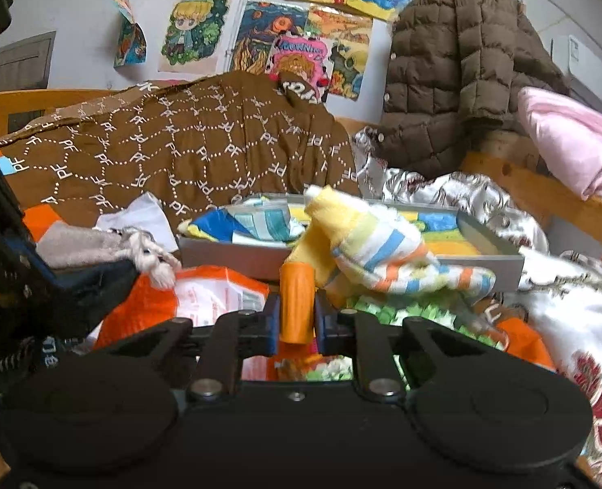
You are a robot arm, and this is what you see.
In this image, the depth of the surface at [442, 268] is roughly 6.7 inches.
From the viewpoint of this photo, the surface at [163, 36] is 38.9 inches away.
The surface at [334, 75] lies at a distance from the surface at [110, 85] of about 40.9 inches.
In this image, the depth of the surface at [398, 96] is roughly 29.3 inches.
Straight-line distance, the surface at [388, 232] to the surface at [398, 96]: 29.1 inches.
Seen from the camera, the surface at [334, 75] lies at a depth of 40.7 inches.
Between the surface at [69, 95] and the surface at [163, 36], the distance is 22.9 inches.
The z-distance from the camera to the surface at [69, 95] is 25.2 inches.
